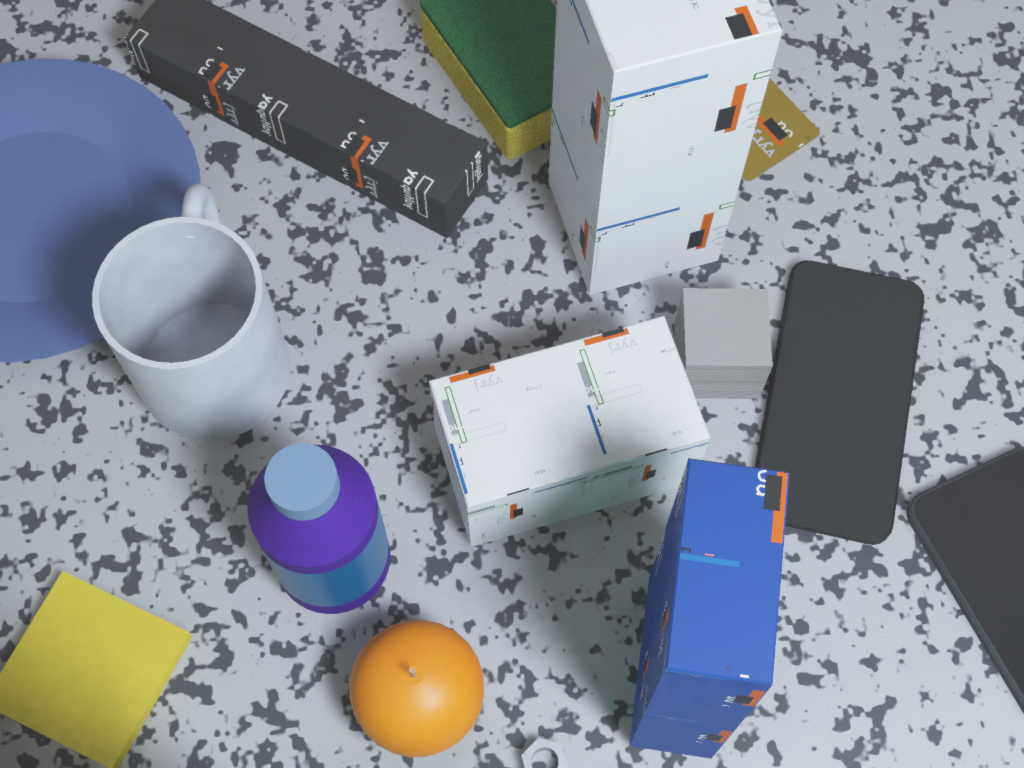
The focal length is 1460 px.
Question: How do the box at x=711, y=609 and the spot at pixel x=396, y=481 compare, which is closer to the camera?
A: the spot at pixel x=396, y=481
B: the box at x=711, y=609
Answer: B

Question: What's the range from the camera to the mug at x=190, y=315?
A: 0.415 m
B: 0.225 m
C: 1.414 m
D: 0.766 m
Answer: D

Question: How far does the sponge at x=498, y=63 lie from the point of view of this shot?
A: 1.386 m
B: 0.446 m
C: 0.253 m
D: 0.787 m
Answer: D

